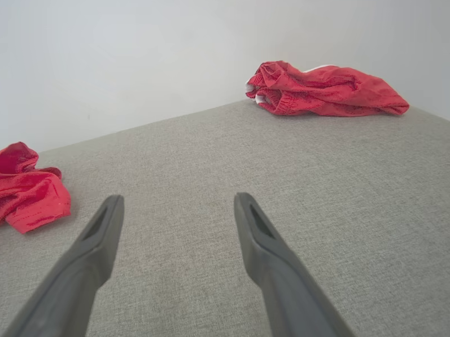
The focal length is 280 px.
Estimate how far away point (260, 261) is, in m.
0.08
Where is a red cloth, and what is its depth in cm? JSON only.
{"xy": [330, 91], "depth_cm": 32.3}
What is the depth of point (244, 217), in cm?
9.9
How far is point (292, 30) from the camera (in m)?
0.56
